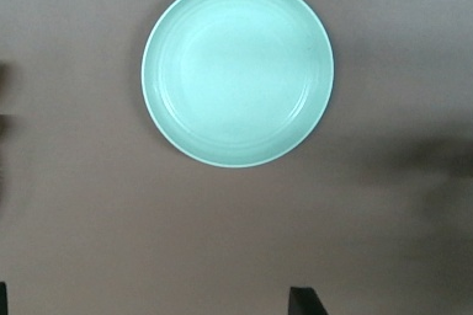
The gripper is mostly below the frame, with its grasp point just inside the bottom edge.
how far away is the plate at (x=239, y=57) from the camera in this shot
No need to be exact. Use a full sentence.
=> The distance from the camera to the plate at (x=239, y=57) is 51 cm.
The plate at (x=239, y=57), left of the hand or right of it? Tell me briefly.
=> The plate at (x=239, y=57) is positioned to the gripper's right.
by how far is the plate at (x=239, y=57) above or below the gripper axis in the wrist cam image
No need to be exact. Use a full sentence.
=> According to the wrist camera, the plate at (x=239, y=57) sits relative to the claw's center line at 11 cm up.
